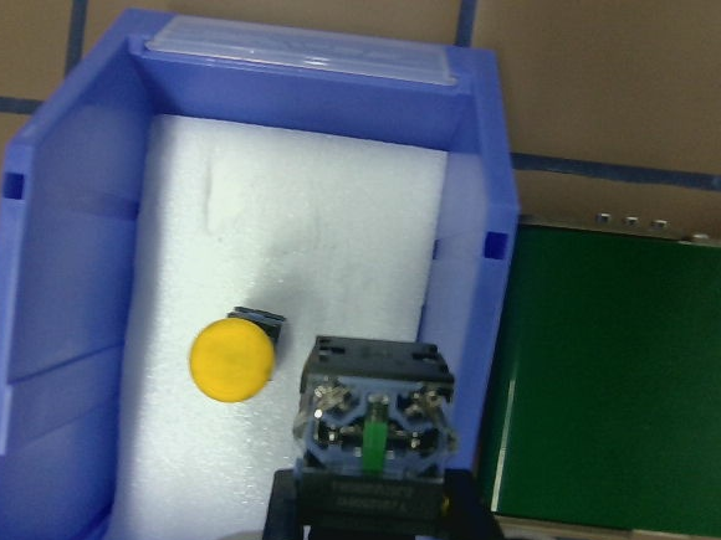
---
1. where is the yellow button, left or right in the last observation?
Left
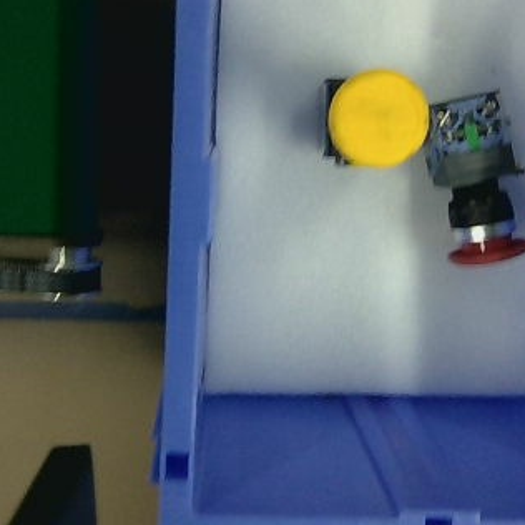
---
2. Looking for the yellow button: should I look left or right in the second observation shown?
Right
